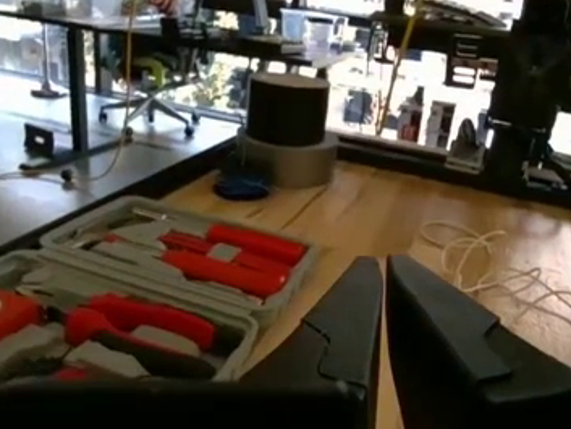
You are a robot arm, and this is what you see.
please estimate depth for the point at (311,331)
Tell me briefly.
70 mm from the camera.

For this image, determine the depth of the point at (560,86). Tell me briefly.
Around 544 mm.

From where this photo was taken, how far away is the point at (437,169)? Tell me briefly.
Somewhere near 748 mm.

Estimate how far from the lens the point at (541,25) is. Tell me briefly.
Looks like 560 mm.

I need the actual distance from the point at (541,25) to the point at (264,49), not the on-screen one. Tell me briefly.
Approximately 1641 mm.

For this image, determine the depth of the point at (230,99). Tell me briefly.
Its depth is about 3652 mm.

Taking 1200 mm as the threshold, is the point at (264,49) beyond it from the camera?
Yep.

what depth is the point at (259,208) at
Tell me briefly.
About 600 mm.

